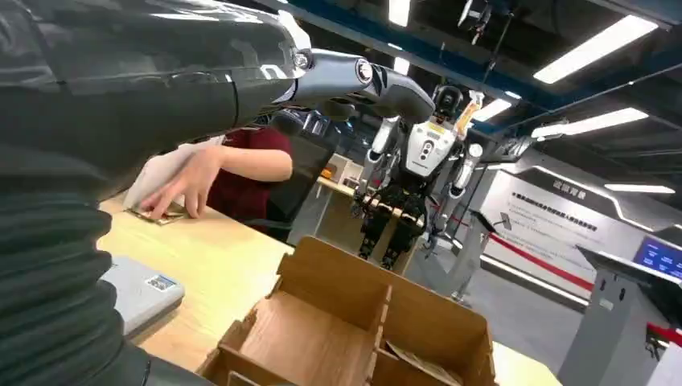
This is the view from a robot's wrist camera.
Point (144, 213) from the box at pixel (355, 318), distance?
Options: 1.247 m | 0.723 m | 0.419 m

0.419 m

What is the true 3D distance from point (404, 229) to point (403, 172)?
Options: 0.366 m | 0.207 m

0.366 m

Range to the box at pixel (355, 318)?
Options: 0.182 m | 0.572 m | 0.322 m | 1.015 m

0.322 m

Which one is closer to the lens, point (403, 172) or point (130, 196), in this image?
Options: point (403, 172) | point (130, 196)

point (130, 196)

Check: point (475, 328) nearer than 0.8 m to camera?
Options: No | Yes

Yes

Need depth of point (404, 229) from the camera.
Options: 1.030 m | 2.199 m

2.199 m

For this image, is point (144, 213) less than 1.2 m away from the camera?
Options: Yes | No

Yes

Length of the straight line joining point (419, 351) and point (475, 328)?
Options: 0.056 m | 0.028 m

0.056 m

